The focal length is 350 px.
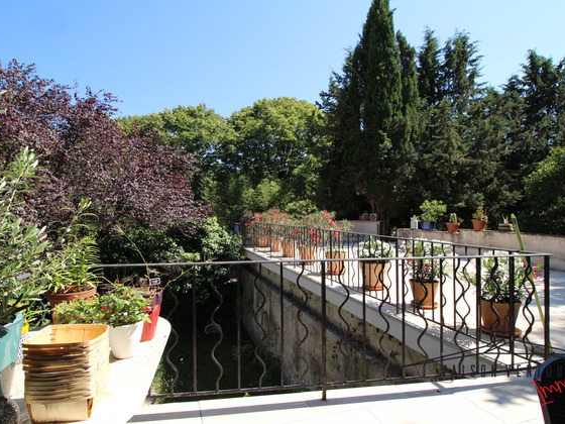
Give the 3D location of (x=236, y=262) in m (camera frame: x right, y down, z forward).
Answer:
(-0.28, 0.30, 2.10)

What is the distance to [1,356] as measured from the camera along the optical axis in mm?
1105

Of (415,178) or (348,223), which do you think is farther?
(415,178)

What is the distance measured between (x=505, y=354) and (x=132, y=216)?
6308mm

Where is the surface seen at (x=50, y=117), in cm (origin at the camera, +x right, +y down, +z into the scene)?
(-401, -163, 596)

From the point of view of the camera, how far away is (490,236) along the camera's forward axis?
9250 mm

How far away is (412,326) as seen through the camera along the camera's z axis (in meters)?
3.59

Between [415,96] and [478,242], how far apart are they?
7344 mm

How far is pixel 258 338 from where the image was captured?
9.83m

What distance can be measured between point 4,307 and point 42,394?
0.95 feet

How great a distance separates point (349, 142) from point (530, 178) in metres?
6.62

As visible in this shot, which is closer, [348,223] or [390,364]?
[390,364]

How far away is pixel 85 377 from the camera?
1077 mm

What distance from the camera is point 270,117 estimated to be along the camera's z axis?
68.1 ft

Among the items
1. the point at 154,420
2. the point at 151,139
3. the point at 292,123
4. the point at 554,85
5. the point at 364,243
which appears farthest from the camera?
the point at 292,123

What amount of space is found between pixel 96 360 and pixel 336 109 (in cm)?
1507

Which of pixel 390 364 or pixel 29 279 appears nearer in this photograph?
pixel 29 279

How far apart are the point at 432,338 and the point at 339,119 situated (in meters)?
12.7

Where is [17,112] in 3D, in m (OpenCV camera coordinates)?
(-3.98, -1.49, 5.16)

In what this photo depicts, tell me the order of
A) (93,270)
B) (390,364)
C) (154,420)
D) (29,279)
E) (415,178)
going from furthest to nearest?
(415,178), (390,364), (93,270), (154,420), (29,279)

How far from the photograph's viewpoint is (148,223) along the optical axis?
289 inches

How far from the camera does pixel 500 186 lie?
45.0 ft

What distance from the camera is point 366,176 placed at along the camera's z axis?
14058 mm
